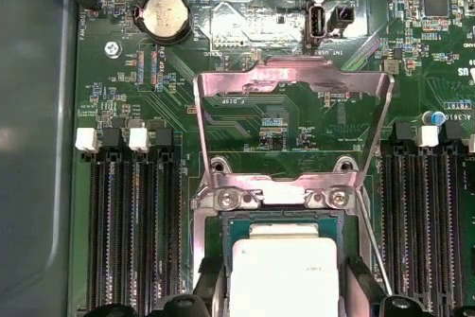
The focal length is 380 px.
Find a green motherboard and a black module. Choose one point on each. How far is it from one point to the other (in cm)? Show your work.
Green motherboard: pixel (466, 39), depth ~ 17.1 cm
Black module: pixel (436, 6), depth ~ 17.2 cm
Offset in the image plane ~ 2.0 cm
Depth offset = 17.2 - 17.1 = 0.1 cm
Distance = sqrt(offset in the image plane**2 + depth offset**2) = sqrt(2.0**2 + 0.1**2) = 2.0 cm
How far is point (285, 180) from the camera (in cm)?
15.9
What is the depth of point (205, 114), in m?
0.164
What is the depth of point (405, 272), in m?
0.158
